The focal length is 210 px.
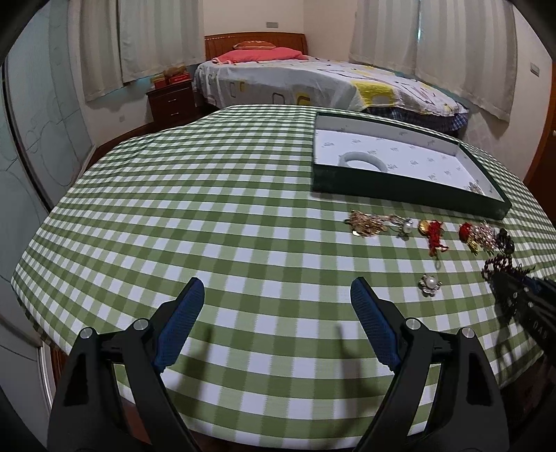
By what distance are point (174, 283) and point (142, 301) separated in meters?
0.034

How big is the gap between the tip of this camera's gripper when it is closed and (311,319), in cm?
4.2

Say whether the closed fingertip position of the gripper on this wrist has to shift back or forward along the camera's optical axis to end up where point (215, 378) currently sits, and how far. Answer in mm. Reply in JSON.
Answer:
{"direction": "back", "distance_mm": 21}

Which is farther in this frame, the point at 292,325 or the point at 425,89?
the point at 425,89

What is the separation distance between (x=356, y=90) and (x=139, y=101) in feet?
7.531

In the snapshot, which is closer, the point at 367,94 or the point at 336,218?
the point at 336,218

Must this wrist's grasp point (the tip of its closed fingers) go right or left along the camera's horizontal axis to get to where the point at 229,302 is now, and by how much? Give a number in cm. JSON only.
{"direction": "left", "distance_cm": 3.6}

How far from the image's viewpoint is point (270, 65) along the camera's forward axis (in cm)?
87.1

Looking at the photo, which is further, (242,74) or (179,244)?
(242,74)

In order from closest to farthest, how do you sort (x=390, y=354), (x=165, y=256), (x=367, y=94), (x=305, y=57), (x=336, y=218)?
1. (x=390, y=354)
2. (x=165, y=256)
3. (x=336, y=218)
4. (x=367, y=94)
5. (x=305, y=57)

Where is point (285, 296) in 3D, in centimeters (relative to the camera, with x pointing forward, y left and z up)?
(15.4, -0.5, -5.4)

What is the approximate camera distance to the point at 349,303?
148 millimetres

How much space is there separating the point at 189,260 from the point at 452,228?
0.293 m

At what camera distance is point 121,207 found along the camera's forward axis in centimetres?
23.4

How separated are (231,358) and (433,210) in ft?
0.890

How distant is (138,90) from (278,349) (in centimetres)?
258.5

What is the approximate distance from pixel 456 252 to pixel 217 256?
24.9 cm

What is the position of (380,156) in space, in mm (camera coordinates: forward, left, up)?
(309, -166, 111)

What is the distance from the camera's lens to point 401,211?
0.720 feet

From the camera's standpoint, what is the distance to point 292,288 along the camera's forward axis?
0.522ft

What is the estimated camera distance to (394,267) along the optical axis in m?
0.168

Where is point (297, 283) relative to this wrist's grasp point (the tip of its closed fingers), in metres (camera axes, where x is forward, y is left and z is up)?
(0.032, -0.015, -0.011)

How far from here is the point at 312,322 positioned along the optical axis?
0.139 m

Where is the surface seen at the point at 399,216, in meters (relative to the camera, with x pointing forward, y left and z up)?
(0.213, -0.135, 0.009)

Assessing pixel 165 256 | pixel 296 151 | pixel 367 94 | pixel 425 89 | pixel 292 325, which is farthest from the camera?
pixel 425 89

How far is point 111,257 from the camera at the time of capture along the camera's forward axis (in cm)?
17.5

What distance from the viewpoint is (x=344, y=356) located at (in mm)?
119
